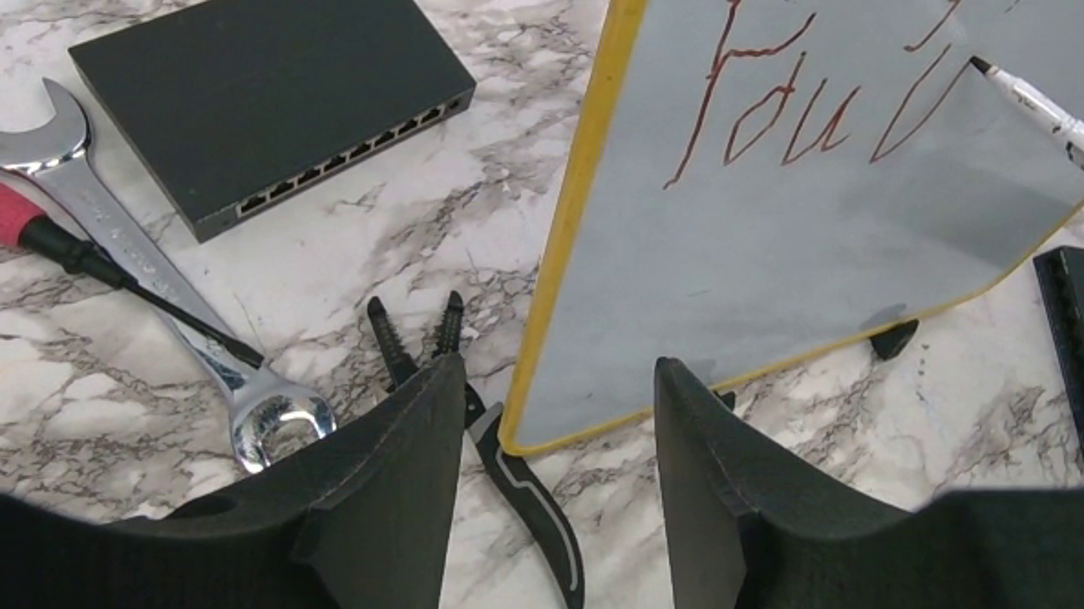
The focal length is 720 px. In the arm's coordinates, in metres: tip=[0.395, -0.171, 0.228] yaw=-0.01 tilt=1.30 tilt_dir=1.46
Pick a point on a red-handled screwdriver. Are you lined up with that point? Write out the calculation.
Red-handled screwdriver: at (26, 227)
Spot straight below the gripper: (426, 496)
Gap right in the picture ~ -0.177 m
Gap up in the picture ~ 0.097 m
Picture right, in the arm's axes = (cos(yaw), sin(yaw)) = (cos(-0.01), sin(-0.01)) = (1.000, -0.010)
Picture up, in the arm's axes = (-sin(yaw), cos(yaw)) = (0.010, 1.000)
Move = gap right * picture right + gap up * picture up = -0.177 * (1.000, -0.010) + 0.097 * (0.010, 1.000) = (-0.176, 0.099) m
New position = tip + move = (0.395, -0.171) + (-0.176, 0.099) = (0.219, -0.072) m
Distance to move = sqrt((-0.176)**2 + 0.099**2) = 0.202 m
Lined up (within 0.02 m)? 0.202 >= 0.02, so no
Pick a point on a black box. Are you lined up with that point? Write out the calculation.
Black box: at (253, 92)
Spot straight below the gripper: (426, 496)
Gap right in the picture ~ -0.103 m
Gap up in the picture ~ 0.179 m
Picture right, in the arm's axes = (cos(yaw), sin(yaw)) = (cos(-0.01), sin(-0.01)) = (1.000, -0.010)
Picture up, in the arm's axes = (-sin(yaw), cos(yaw)) = (0.010, 1.000)
Move = gap right * picture right + gap up * picture up = -0.103 * (1.000, -0.010) + 0.179 * (0.010, 1.000) = (-0.101, 0.180) m
New position = tip + move = (0.395, -0.171) + (-0.101, 0.180) = (0.294, 0.009) m
Distance to move = sqrt((-0.101)**2 + 0.180**2) = 0.206 m
Lined up (within 0.02 m)? 0.206 >= 0.02, so no
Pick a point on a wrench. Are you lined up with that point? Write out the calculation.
Wrench: at (50, 156)
Spot straight below the gripper: (426, 496)
Gap right in the picture ~ -0.181 m
Gap up in the picture ~ 0.136 m
Picture right, in the arm's axes = (cos(yaw), sin(yaw)) = (cos(-0.01), sin(-0.01)) = (1.000, -0.010)
Picture up, in the arm's axes = (-sin(yaw), cos(yaw)) = (0.010, 1.000)
Move = gap right * picture right + gap up * picture up = -0.181 * (1.000, -0.010) + 0.136 * (0.010, 1.000) = (-0.180, 0.138) m
New position = tip + move = (0.395, -0.171) + (-0.180, 0.138) = (0.215, -0.033) m
Distance to move = sqrt((-0.180)**2 + 0.138**2) = 0.227 m
Lined up (within 0.02 m)? 0.227 >= 0.02, so no
